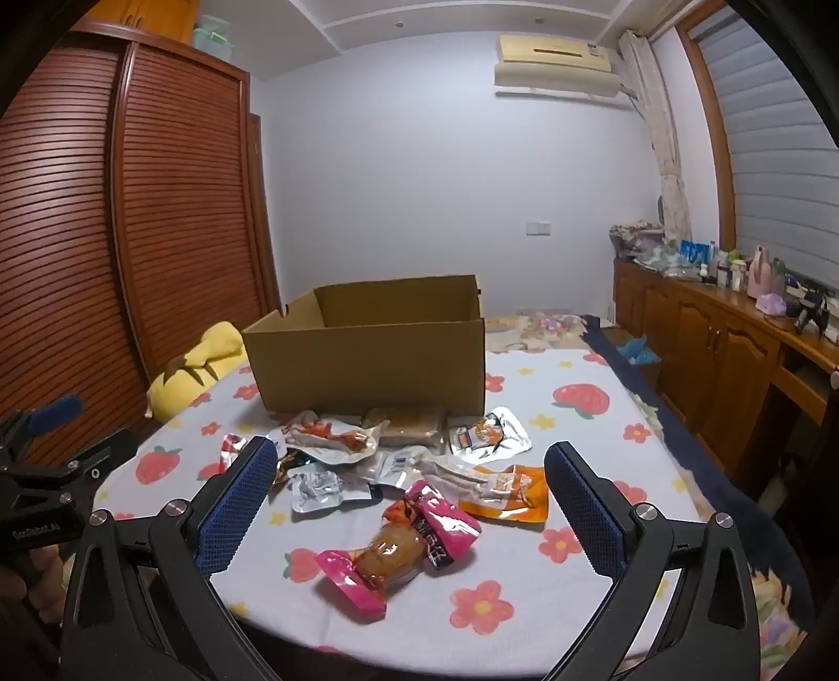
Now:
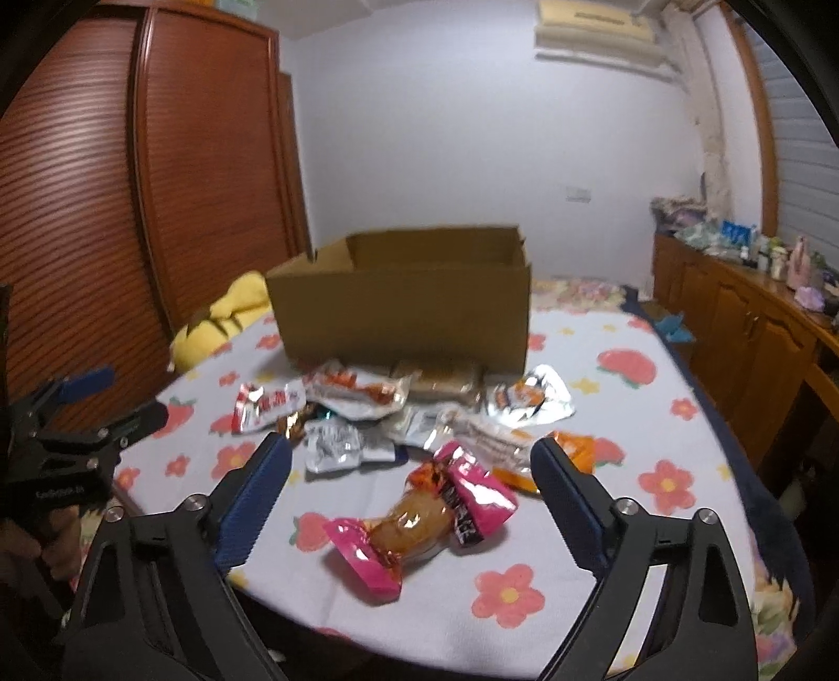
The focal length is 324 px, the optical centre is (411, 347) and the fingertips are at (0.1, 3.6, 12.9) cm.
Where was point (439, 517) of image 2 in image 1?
[413, 545]
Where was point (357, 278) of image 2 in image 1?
[327, 335]
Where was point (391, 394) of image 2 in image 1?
[364, 441]
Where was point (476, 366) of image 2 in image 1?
[440, 411]
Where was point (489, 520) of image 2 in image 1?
[457, 546]
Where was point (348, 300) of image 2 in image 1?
[320, 356]
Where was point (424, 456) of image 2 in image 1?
[397, 494]
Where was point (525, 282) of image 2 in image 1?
[480, 332]
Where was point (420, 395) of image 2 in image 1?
[390, 441]
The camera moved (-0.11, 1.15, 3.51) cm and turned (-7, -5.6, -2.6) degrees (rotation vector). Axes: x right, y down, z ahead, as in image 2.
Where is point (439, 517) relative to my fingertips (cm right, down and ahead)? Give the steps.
In image 1: (413, 545)
Lens distortion: too large to triangulate
Depth ≈ 17.4 cm
Right of the camera ≈ 1.7 cm
Down from the camera ≈ 10.2 cm
From the fingertips = (right, down, depth) − fingertips = (1.7, 10.2, 17.4) − (0.1, 3.6, 12.9) = (1.6, 6.6, 4.5) cm
Would closing now pinch that exact spot? no
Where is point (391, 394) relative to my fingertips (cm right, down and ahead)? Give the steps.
In image 1: (364, 441)
Lens distortion: small
Corrected for the turn = (364, 441) rotated by (7, 5.6, 2.6) degrees = (394, 397)
Parallax in x = 394 − 391 = 3 px, too small to triangulate
Depth ≈ 27.7 cm
Right of the camera = (x − centre x) × depth ÷ focal length = (391 − 411) × 27.7 ÷ 324 = -1.7 cm
Down from the camera = (y − centre y) × depth ÷ focal length = (394 − 347) × 27.7 ÷ 324 = 4.0 cm
From the fingertips = (right, down, depth) − fingertips = (-1.7, 4.0, 27.7) − (0.1, 3.6, 12.9) = (-1.8, 0.4, 14.8) cm
Would closing now pinch that exact spot? no
